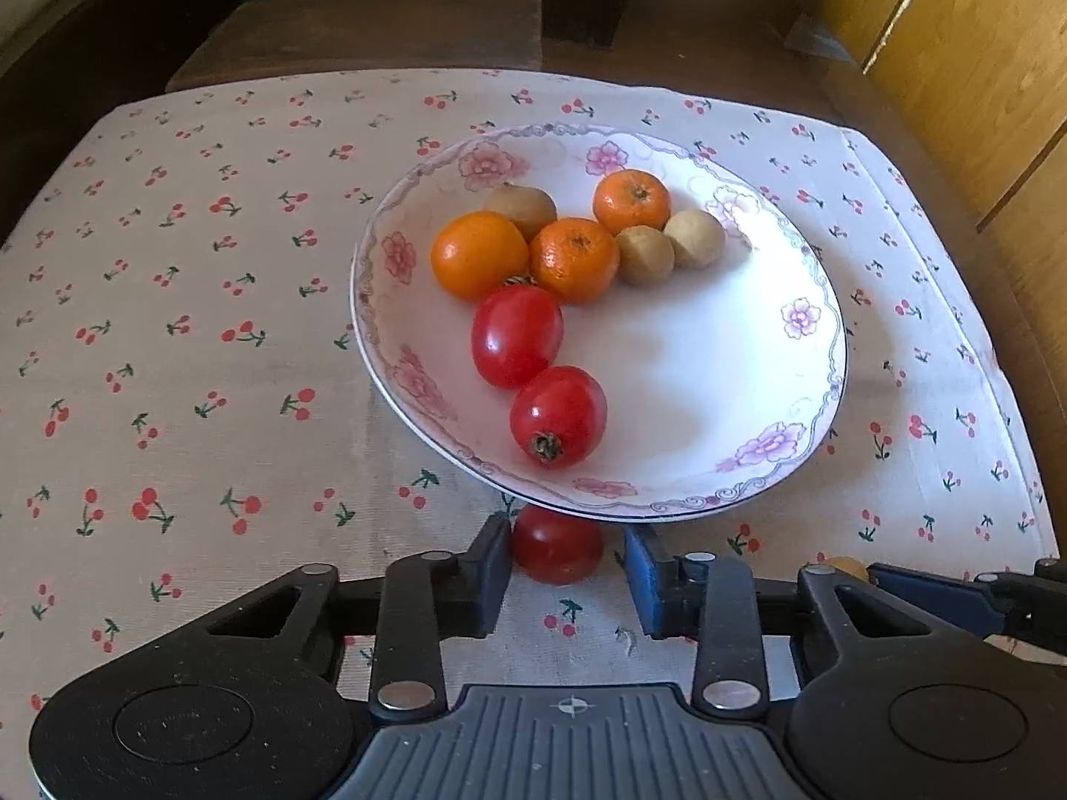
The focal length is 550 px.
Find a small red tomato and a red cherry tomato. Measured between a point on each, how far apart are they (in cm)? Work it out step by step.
Small red tomato: at (559, 414), depth ~ 16.2 cm
Red cherry tomato: at (518, 327), depth ~ 17.8 cm
Offset in the image plane ~ 3.1 cm
Depth offset = 17.8 - 16.2 = 1.6 cm
Distance = sqrt(offset in the image plane**2 + depth offset**2) = sqrt(3.1**2 + 1.6**2) = 3.5 cm
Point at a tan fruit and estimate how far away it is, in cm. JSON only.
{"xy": [698, 237], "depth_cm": 22.1}
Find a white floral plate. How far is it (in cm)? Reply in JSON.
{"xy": [719, 367], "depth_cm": 21.6}
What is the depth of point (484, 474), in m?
0.147
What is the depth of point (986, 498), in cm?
21.5
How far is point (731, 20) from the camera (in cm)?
103.4
